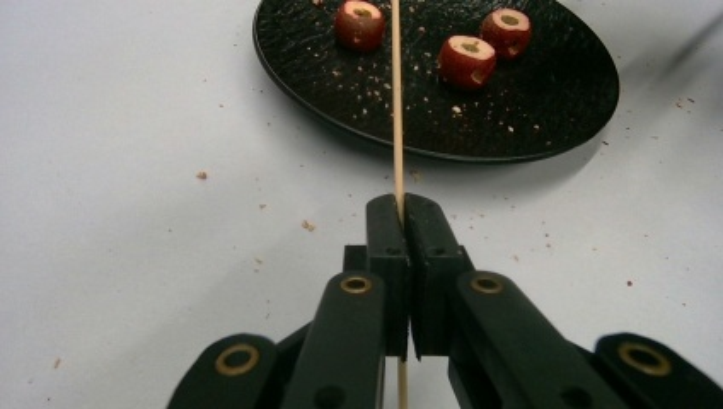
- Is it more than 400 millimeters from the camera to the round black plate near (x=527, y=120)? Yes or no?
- No.
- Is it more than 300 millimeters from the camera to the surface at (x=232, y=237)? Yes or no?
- No.
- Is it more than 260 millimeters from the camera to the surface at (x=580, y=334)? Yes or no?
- No.
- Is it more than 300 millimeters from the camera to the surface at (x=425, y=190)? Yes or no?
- No.
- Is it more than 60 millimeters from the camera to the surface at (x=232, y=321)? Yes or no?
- Yes.
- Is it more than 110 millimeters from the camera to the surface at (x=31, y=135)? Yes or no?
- Yes.
